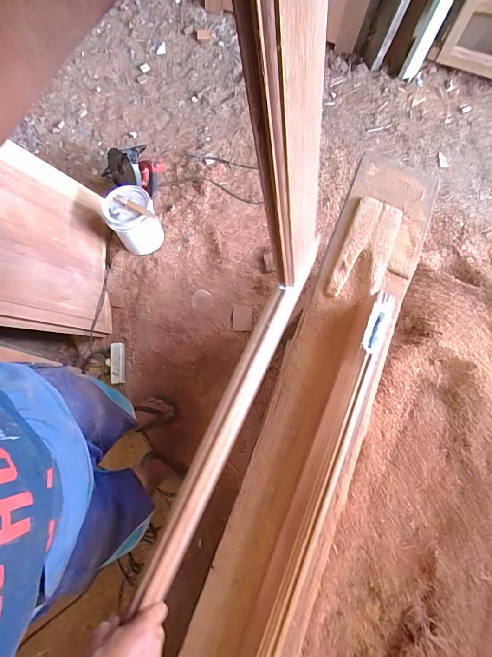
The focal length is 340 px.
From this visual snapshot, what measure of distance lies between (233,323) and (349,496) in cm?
81.0

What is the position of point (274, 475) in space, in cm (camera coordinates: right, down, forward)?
(5.4, 28.1, 64.8)

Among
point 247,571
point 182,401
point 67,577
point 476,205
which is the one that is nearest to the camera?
point 67,577

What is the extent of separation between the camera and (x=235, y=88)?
1666mm

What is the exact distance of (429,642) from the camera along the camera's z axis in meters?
0.614

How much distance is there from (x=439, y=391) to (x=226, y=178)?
1252 millimetres

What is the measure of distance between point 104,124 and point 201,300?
1031 millimetres

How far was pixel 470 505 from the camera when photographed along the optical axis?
2.244ft

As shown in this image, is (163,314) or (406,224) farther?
(163,314)

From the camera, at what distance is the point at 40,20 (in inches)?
8.93

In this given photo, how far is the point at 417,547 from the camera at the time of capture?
2.204 feet

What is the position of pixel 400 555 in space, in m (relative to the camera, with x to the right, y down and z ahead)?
(0.305, 0.449, 0.668)

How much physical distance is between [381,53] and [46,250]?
70.04 inches

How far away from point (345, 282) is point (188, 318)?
2.479 feet

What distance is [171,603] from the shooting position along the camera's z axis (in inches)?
42.45

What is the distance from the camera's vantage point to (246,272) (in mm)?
1430

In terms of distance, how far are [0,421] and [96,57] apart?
2.073 metres

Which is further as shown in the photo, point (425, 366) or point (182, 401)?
point (182, 401)

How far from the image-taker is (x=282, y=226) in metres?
0.424

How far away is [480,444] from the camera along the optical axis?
0.746 meters

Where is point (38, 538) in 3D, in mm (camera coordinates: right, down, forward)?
(-216, 219, 352)

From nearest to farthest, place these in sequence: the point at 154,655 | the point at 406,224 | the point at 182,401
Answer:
the point at 154,655
the point at 406,224
the point at 182,401

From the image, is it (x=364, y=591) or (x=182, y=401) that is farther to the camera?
(x=182, y=401)
